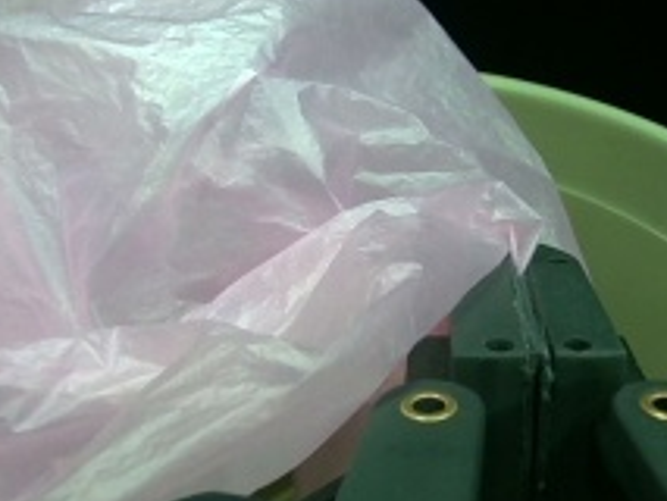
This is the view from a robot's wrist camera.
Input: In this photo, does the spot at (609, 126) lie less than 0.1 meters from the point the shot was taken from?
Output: No.
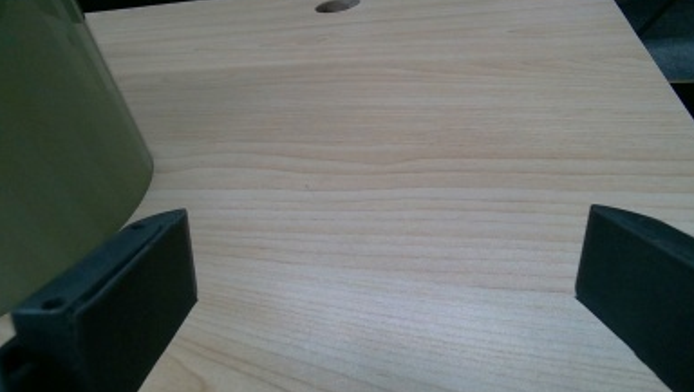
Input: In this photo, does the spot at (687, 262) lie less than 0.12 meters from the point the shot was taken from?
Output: Yes.
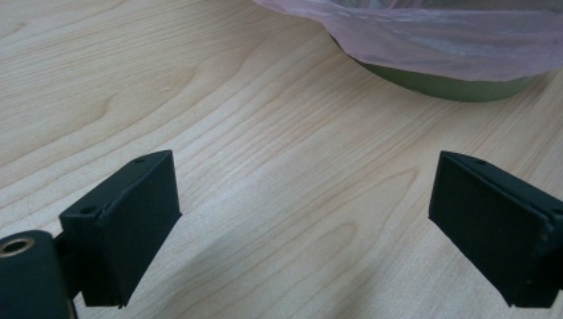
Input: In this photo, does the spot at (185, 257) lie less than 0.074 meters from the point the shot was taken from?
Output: No.
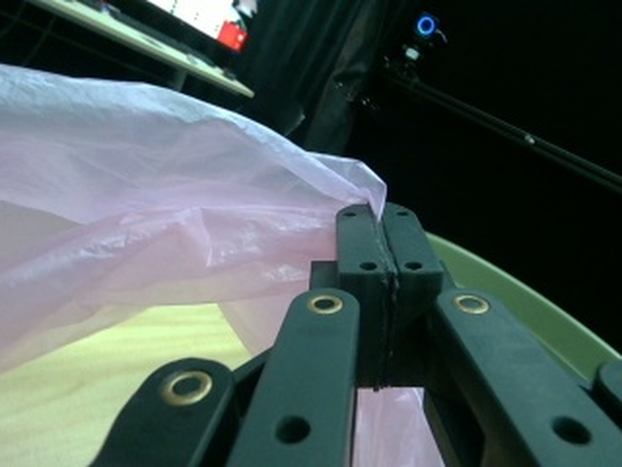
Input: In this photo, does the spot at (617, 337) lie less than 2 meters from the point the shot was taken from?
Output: Yes.
